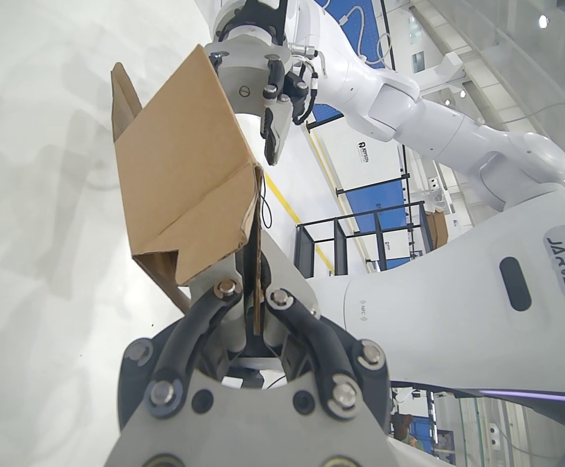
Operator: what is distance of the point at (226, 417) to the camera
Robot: 2.1 inches
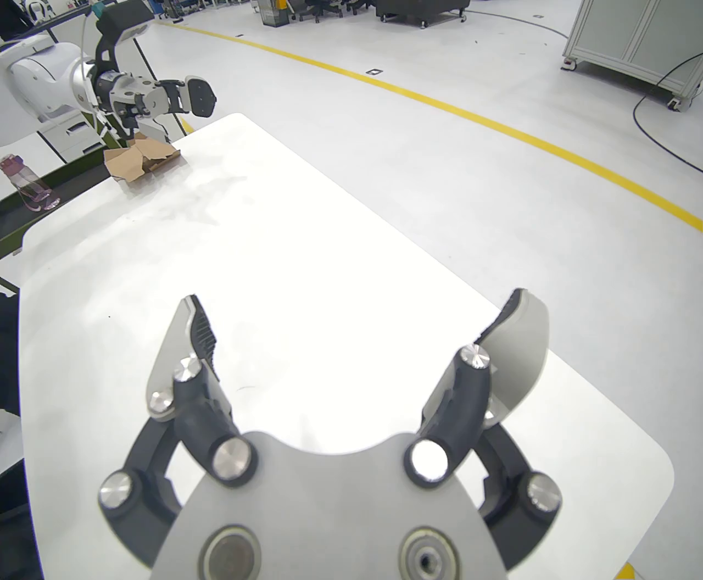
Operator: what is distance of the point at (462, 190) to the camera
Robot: 51.1 inches
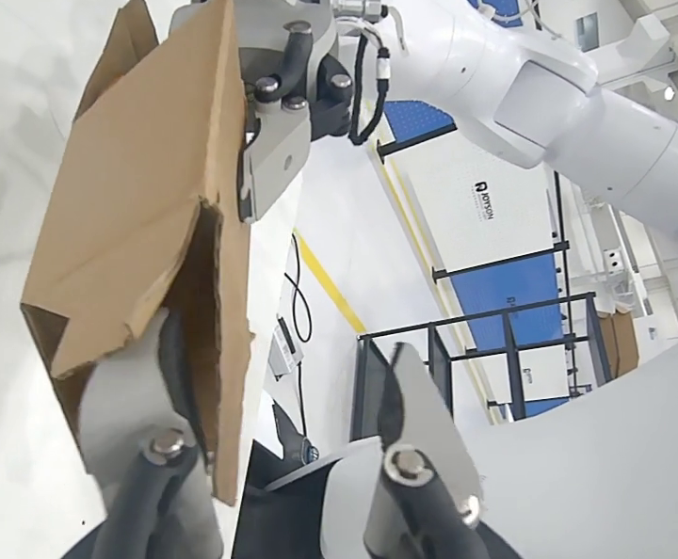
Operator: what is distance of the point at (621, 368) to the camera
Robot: 68.9 inches
